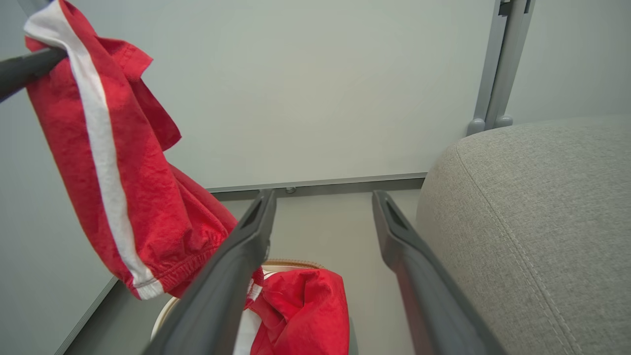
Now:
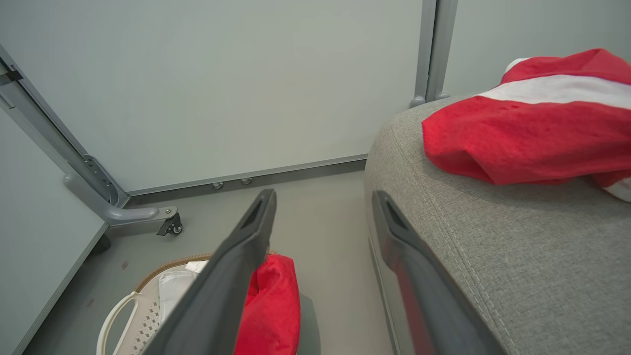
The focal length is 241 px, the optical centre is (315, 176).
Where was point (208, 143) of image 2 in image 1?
[259, 151]
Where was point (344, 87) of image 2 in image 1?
[400, 105]
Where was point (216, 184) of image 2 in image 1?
[261, 191]
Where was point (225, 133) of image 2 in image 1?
[277, 143]
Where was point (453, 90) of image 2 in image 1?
[517, 115]
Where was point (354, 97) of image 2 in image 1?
[409, 116]
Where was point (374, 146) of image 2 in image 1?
[436, 169]
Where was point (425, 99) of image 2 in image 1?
[485, 122]
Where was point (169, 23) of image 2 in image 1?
[239, 39]
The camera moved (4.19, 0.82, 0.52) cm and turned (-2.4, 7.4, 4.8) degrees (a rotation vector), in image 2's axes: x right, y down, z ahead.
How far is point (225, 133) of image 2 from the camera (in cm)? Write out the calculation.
Same point in image 1: (277, 143)
Lens distortion: small
With the camera's turn undone = (277, 143) rotated by (2.4, -7.4, -4.8) degrees = (241, 136)
Shift in x = 241 − 225 = 16 px
Pixels from centre = 241 − 315 = -74 px
Depth = (focal length × move right − pixels from centre × move ahead) ÷ shift = (241 × 4.19 − (-74) × 0.52) ÷ 16 = (1009.79 − (-38.48)) ÷ 16 = 1048.27 ÷ 16 = 65.5 cm
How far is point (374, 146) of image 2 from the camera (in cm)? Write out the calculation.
Same point in image 1: (436, 169)
Lens distortion: small
With the camera's turn undone = (436, 169) rotated by (2.4, -7.4, -4.8) degrees = (398, 151)
Shift in x = 398 − 374 = 24 px
Pixels from centre = 398 − 315 = 83 px
Depth = (focal length × move right − pixels from centre × move ahead) ÷ shift = (241 × 4.19 − 83 × 0.52) ÷ 24 = (1009.79 − 43.16) ÷ 24 = 966.63 ÷ 24 = 40.3 cm
